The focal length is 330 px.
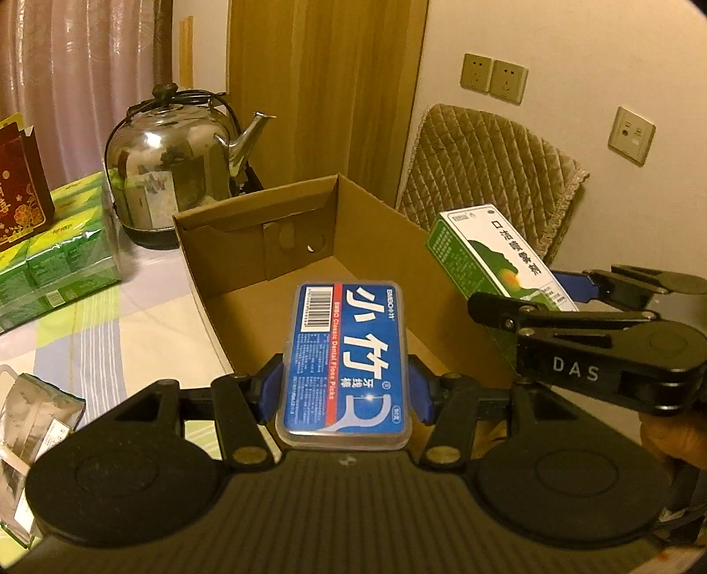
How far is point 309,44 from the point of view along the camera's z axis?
0.532 m

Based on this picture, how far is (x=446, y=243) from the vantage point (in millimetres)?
197

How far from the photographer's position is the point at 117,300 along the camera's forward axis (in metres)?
0.359

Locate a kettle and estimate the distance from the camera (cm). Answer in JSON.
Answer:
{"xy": [172, 163], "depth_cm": 40.4}

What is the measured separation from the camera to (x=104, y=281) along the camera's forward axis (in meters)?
0.360

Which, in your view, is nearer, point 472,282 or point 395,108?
point 472,282

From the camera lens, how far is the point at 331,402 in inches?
4.62

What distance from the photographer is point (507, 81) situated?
55.5 cm

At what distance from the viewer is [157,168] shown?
15.60 inches

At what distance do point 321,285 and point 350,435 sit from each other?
7.3 cm

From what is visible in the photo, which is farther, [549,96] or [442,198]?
[442,198]

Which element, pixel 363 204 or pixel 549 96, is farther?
pixel 549 96

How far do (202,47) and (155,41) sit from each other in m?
0.602

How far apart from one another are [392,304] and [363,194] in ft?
0.790

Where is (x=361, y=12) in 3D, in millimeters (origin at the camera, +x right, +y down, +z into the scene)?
(30, -583, 538)

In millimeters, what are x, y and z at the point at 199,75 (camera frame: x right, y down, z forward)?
(-371, -512, 645)

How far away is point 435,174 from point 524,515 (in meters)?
0.775

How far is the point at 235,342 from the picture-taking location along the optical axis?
337mm

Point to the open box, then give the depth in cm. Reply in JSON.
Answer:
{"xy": [309, 229], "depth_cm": 41.1}

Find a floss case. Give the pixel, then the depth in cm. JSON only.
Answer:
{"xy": [347, 358], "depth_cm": 13.0}
